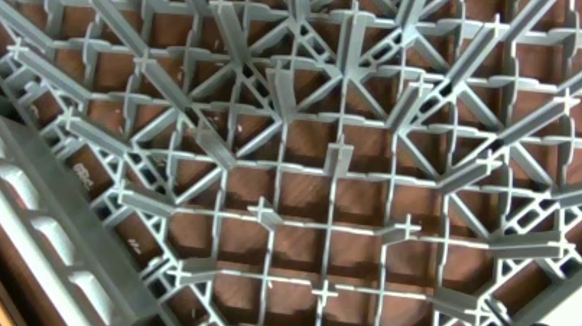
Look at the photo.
At what distance from the camera does the spot at pixel (x=266, y=121) appear?
=> 33.4 cm
Which one is less deep in the scene, the spot at pixel (x=130, y=325) or the spot at pixel (x=329, y=243)?
=> the spot at pixel (x=130, y=325)
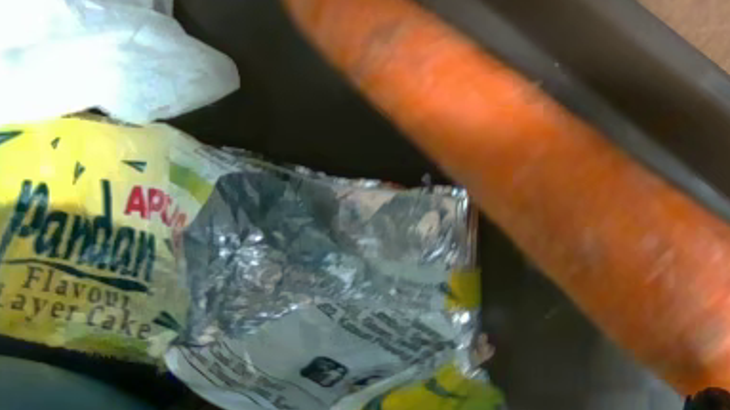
At what distance from the camera does the spot at pixel (x=231, y=130) appear?
=> 14.1 cm
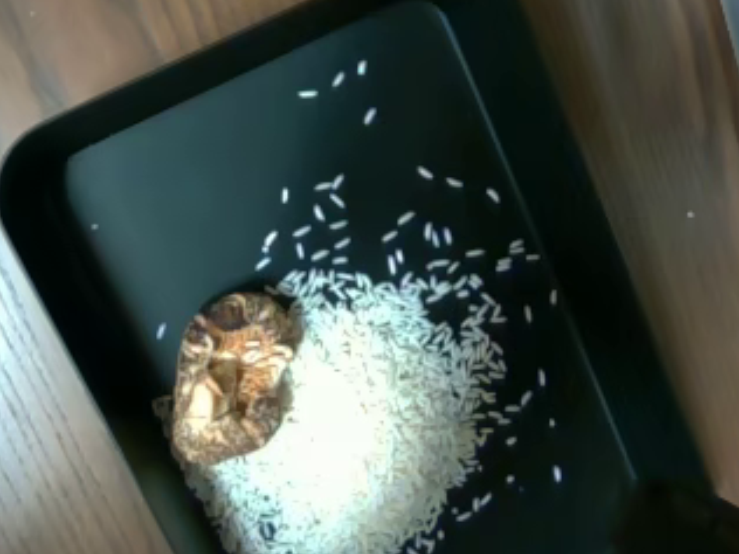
At what distance from the camera does the spot at pixel (x=246, y=456) appear?
=> 29.8 cm
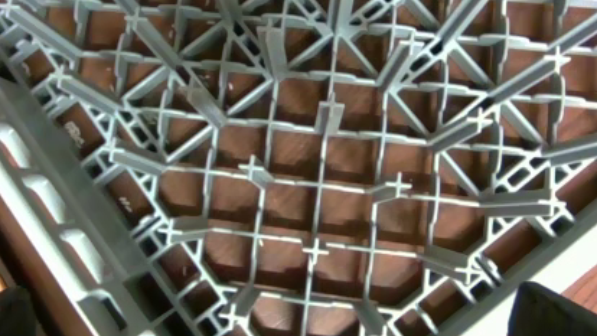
At what distance from the camera does the spot at pixel (x=379, y=257) appear?
=> 32.2 cm
